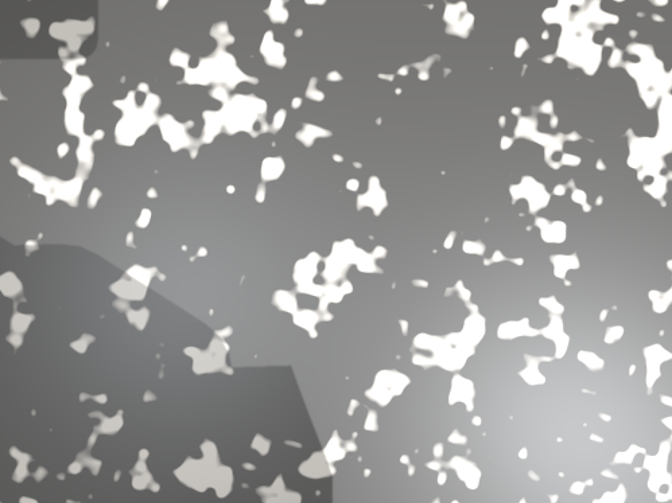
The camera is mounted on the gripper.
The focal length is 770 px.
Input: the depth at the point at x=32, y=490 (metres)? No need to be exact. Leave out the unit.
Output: 0.17
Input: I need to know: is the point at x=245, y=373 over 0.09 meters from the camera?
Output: yes
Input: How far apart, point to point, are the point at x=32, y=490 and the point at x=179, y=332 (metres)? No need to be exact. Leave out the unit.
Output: 0.05
